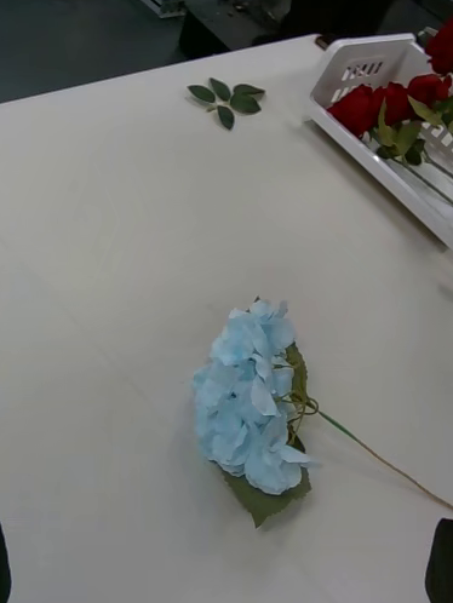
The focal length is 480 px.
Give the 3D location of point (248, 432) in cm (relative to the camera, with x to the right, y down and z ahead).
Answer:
(1.7, 9.8, 35.4)

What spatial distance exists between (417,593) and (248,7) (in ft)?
8.56

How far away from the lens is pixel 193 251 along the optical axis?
523 mm

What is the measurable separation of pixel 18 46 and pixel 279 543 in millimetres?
2101

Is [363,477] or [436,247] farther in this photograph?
[436,247]

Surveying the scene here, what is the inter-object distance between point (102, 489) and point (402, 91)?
2.370 ft

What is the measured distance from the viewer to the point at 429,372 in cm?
54.3

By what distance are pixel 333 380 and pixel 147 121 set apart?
41.1 cm

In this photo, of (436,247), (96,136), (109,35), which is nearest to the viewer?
(96,136)

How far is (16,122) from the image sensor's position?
0.54 meters

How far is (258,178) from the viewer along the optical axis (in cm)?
64.2

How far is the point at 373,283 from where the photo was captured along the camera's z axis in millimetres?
598

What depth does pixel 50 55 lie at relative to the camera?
189.9 centimetres

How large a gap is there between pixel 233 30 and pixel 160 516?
2.30m

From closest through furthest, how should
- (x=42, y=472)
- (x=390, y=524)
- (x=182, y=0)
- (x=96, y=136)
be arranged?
1. (x=42, y=472)
2. (x=390, y=524)
3. (x=96, y=136)
4. (x=182, y=0)

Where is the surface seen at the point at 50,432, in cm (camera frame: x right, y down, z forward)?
(-13.6, 10.1, 36.3)

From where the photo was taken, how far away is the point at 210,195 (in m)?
0.59

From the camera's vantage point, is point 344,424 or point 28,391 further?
point 344,424

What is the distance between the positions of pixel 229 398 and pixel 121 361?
10.8cm

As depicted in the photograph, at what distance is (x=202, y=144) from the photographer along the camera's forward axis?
0.64m

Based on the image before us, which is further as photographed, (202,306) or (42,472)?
(202,306)

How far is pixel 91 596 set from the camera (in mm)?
313

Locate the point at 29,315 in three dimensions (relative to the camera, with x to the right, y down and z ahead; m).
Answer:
(-0.172, 0.012, 0.412)
